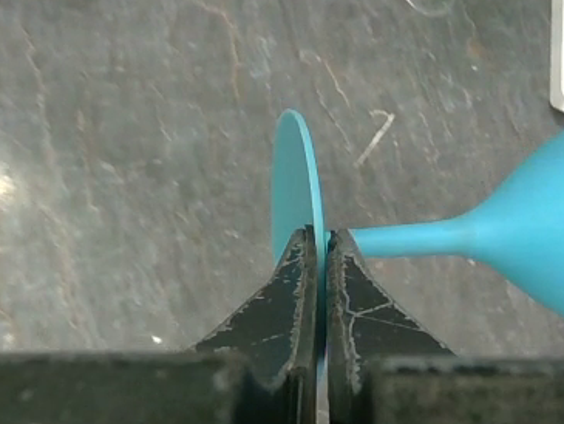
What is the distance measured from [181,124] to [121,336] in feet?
0.533

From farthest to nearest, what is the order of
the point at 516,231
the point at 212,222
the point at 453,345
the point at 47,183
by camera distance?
1. the point at 453,345
2. the point at 212,222
3. the point at 47,183
4. the point at 516,231

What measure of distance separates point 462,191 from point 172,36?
0.973 ft

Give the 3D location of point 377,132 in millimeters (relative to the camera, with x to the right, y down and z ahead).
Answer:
(87, -72, 539)

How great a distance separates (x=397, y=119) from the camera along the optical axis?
0.550 m

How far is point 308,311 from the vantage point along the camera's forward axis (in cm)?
9.5

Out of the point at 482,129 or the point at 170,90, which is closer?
the point at 170,90

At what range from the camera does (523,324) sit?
556mm

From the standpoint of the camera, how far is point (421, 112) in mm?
562

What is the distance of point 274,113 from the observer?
1.654 feet

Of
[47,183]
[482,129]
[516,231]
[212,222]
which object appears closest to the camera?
[516,231]

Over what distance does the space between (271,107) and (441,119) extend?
0.575 feet

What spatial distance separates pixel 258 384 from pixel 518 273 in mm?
141

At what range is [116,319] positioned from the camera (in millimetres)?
427

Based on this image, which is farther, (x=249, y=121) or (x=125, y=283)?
(x=249, y=121)

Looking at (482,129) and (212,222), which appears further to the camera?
(482,129)

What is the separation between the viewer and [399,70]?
0.563 metres

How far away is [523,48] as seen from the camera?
24.93 inches

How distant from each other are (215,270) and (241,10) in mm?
223

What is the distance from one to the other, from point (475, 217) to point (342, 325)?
0.308 feet

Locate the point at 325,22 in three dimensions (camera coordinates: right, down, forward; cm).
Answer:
(4.0, -17.4, 54.3)

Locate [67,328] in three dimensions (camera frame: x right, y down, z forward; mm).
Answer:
(-141, 77, 415)

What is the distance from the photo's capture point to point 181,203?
46.0 cm
